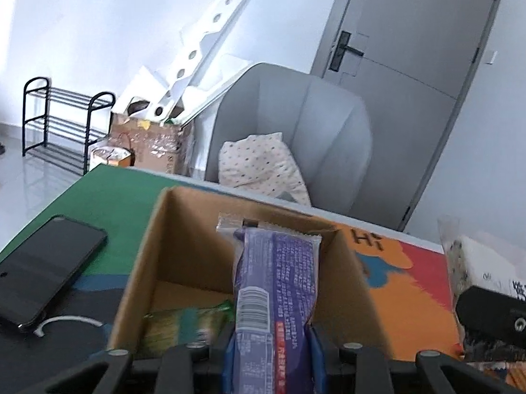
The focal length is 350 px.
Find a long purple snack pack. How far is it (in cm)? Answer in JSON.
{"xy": [274, 304], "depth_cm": 14.4}
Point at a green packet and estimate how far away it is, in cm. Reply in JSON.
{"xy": [184, 325], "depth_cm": 22.2}
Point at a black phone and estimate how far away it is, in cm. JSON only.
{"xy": [39, 273], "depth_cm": 26.8}
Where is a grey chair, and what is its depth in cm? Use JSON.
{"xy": [293, 133], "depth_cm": 104.0}
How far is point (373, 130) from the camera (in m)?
1.86
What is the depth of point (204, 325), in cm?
22.4
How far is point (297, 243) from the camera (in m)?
0.18
